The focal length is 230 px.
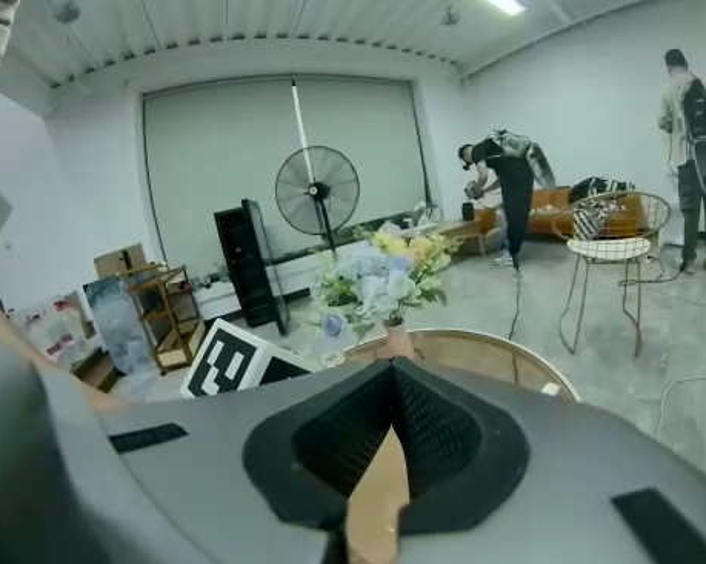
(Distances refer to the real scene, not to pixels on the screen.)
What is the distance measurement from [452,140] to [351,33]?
201.8cm

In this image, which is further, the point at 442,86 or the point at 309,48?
the point at 442,86

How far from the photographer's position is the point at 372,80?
243.6 cm

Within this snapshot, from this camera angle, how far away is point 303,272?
2500 mm

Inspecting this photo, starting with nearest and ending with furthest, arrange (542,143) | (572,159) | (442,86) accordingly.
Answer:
(572,159)
(542,143)
(442,86)

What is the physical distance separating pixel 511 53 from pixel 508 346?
12.874 feet

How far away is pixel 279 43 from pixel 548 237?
4.038 m

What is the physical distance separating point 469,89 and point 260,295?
13.587 feet

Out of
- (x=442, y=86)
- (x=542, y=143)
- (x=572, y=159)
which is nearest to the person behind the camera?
(x=572, y=159)

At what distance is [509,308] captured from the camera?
134.2 centimetres

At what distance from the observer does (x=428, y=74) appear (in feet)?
7.937

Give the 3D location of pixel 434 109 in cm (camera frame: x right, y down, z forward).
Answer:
(109.6, -242.9, 259.2)

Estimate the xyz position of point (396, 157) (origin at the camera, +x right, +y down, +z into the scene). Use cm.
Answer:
(55.6, -169.7, 283.7)

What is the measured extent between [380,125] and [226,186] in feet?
6.774

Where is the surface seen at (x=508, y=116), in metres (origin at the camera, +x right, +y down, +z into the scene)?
(2.155, -2.324, 2.301)

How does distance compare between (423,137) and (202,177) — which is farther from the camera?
(423,137)

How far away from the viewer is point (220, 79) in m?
1.830

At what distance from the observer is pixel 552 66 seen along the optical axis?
56.54 inches

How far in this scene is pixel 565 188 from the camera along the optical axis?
200.2 cm

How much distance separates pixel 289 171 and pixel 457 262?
77.95 inches

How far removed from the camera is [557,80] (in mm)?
1489

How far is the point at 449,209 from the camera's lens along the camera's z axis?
2.997 metres
